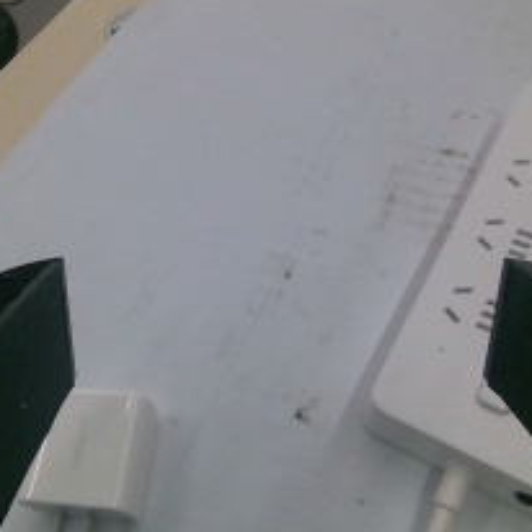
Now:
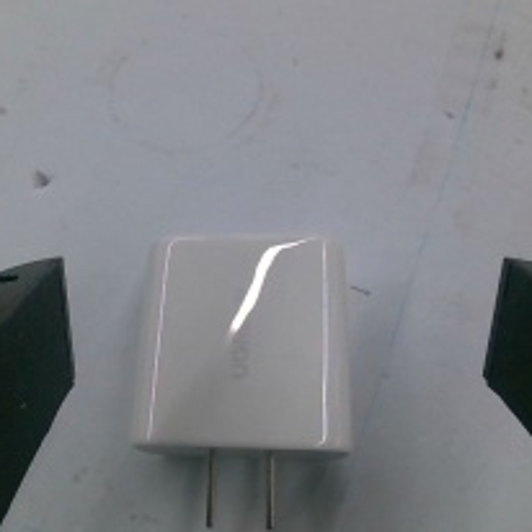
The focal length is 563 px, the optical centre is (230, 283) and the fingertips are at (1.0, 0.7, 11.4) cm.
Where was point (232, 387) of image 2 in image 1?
[70, 472]
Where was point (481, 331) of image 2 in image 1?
[239, 451]
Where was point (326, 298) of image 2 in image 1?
[129, 427]
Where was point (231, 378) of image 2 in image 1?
[70, 468]
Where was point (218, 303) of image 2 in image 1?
[73, 425]
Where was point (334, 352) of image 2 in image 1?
[127, 457]
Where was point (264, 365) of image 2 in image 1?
[89, 462]
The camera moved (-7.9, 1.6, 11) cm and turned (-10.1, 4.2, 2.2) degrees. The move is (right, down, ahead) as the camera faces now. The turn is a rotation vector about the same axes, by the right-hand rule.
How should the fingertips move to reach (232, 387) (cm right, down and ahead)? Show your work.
In image 1: (70, 472)
Lens distortion: small
With the camera's turn undone = (70, 472) rotated by (10.1, -4.2, -2.2) degrees = (38, 376)
Parallax in x = 38 - 232 = -194 px
Pixels from centre = 38 - 230 = -192 px
Depth = (focal length · move right - pixels from centre · move ahead) / parallax = (563 · (-7.9) - (-192) · 11) / (-194) = (-4447.7 - (-2112)) / (-194) = -2335.7 / (-194) = 12.0 cm
Right of the camera = (x - centre x) · depth / focal length = (232 - 230) · 12.0 / 563 = 0.0 cm
Down from the camera = (y - centre y) · depth / focal length = (387 - 283) · 12.0 / 563 = 2.2 cm
From the fingertips = (right, down, depth) - fingertips = (0.0, 2.2, 12.0) - (1.0, 0.7, 11.4) = (-1.0, 1.5, 0.6) cm
Would closing now pinch that exact spot? maybe
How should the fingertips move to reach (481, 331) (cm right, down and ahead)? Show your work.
In image 1: (239, 451)
Lens distortion: small
With the camera's turn undone = (239, 451) rotated by (10.1, -4.2, -2.2) degrees = (202, 348)
Parallax in x = 202 - 481 = -279 px
Pixels from centre = 202 - 230 = -28 px
Depth = (focal length · move right - pixels from centre · move ahead) / parallax = (563 · (-7.9) - (-28) · 11) / (-279) = (-4447.7 - (-308)) / (-279) = -4139.7 / (-279) = 14.8 cm
Right of the camera = (x - centre x) · depth / focal length = (481 - 230) · 14.8 / 563 = 6.6 cm
Down from the camera = (y - centre y) · depth / focal length = (331 - 283) · 14.8 / 563 = 1.3 cm
From the fingertips = (right, down, depth) - fingertips = (6.6, 1.3, 14.8) - (1.0, 0.7, 11.4) = (5.6, 0.6, 3.4) cm
Would closing now pinch that exact spot? no
